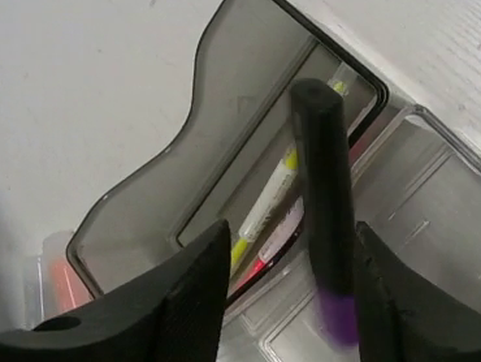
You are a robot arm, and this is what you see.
Prompt: Give me the depth of the grey bin at (143, 216).
Response: 10.6in.

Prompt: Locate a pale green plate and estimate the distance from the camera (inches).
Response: I can't tell, because I don't see any pale green plate.

Prompt: gripper aperture needed for the purple-and-black highlighter at (324, 197)?
Response: 0.7in.

